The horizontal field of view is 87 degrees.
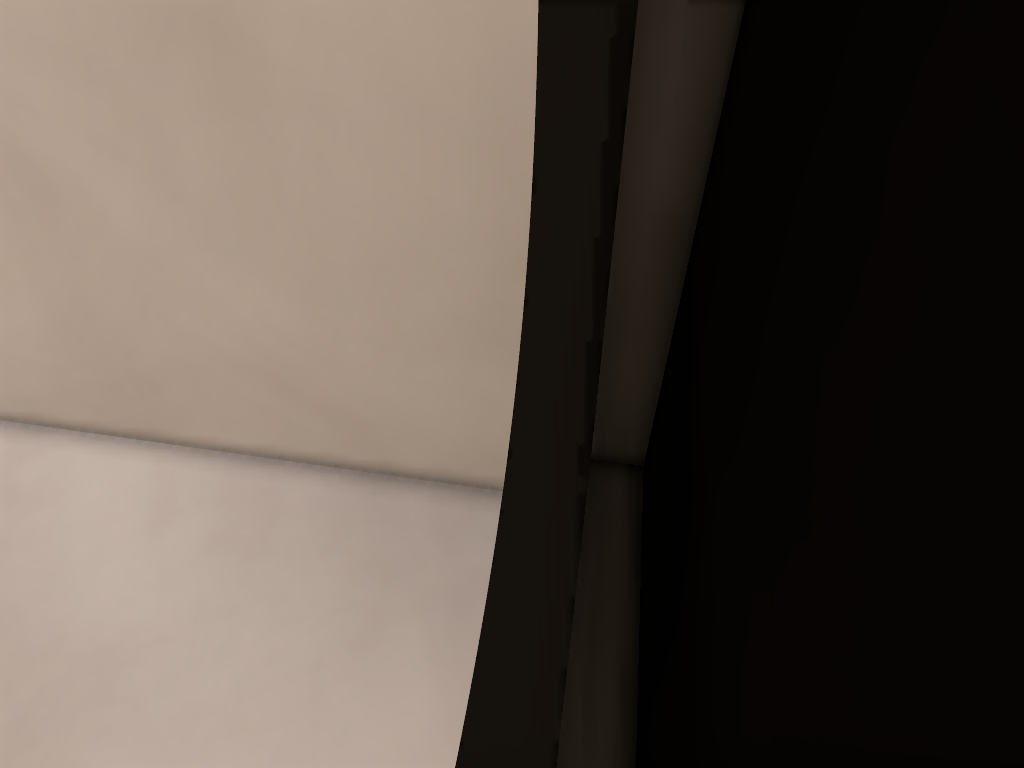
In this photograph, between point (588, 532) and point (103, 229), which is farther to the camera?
point (588, 532)

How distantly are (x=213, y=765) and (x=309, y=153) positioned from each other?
628 millimetres

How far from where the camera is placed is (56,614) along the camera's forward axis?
693 mm

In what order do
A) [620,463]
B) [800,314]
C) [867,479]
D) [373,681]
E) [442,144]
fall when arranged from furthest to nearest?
[620,463], [373,681], [442,144], [800,314], [867,479]

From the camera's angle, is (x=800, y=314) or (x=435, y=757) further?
(x=435, y=757)

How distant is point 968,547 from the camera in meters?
0.110

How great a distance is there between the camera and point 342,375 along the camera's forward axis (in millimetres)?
683

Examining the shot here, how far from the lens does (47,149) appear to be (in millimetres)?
529

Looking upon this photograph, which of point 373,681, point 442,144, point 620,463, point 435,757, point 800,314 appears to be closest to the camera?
point 800,314

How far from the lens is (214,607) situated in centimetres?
69.1

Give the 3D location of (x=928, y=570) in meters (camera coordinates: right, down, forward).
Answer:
(0.094, 0.042, 0.122)

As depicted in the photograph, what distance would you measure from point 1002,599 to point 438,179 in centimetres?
45.9

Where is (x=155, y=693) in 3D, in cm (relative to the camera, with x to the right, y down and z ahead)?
(-41.0, 35.6, 62.2)

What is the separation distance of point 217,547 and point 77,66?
578 millimetres

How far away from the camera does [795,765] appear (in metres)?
0.180

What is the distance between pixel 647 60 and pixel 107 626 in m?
0.876

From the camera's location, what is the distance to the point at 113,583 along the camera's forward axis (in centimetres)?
72.0

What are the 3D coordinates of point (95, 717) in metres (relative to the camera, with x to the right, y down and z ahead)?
(-0.468, 0.374, 0.607)

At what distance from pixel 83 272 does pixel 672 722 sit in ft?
2.530

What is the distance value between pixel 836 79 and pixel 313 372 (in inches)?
24.44

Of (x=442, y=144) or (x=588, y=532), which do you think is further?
(x=588, y=532)

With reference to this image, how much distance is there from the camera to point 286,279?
1.929ft

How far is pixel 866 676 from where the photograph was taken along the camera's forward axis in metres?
0.143
